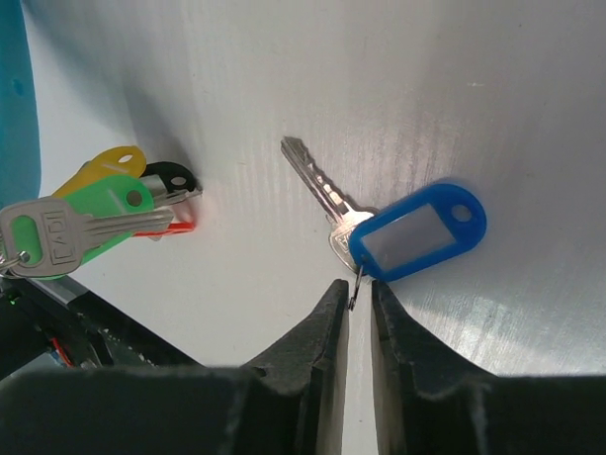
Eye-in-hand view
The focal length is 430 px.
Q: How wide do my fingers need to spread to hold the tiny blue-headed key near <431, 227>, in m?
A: 0.022 metres
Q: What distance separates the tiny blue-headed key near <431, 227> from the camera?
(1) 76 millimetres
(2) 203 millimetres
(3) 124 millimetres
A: 3
